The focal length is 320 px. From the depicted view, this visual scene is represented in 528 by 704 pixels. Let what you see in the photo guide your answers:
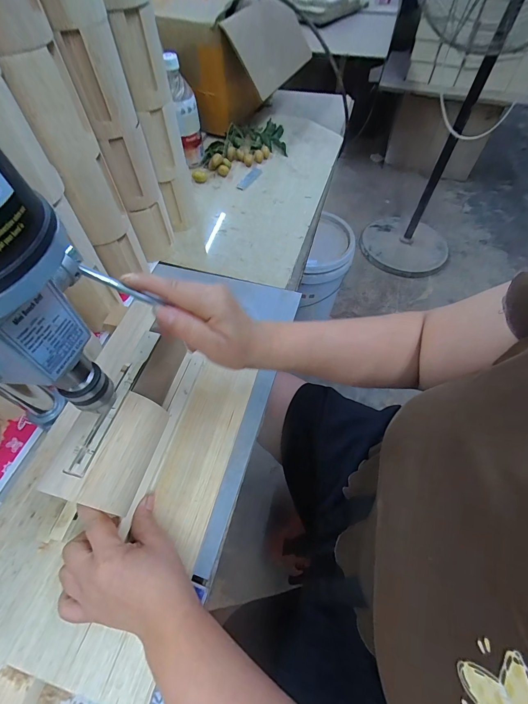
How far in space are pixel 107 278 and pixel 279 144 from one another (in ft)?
2.189

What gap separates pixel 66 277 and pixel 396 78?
2.114 meters

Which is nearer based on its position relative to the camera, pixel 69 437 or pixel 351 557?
pixel 69 437

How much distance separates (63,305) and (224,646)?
0.875ft

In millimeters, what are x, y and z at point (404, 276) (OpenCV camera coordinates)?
(652, -351, 1485)

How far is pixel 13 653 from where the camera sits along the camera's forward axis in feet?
0.869

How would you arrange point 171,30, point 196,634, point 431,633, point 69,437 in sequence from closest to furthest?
1. point 431,633
2. point 196,634
3. point 69,437
4. point 171,30

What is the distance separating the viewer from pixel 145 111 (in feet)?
1.431

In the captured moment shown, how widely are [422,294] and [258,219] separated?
1.119 meters

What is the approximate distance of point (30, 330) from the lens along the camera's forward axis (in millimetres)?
174

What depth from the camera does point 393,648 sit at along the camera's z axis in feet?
0.621

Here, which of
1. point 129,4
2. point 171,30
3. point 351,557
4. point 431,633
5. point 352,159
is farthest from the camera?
point 352,159

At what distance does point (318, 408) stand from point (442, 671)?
34.1 cm

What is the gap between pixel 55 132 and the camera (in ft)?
1.094

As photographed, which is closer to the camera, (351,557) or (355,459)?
(351,557)

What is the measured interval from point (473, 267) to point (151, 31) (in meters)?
1.724

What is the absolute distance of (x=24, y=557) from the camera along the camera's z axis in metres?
0.303

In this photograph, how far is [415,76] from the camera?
1.627m

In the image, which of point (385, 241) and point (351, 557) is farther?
point (385, 241)

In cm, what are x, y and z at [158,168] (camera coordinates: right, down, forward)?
(-16.3, -28.3, 49.4)

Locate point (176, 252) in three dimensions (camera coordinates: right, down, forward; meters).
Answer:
(-0.156, -0.177, 0.569)

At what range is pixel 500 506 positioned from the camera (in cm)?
15.7

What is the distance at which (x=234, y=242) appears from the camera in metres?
0.588
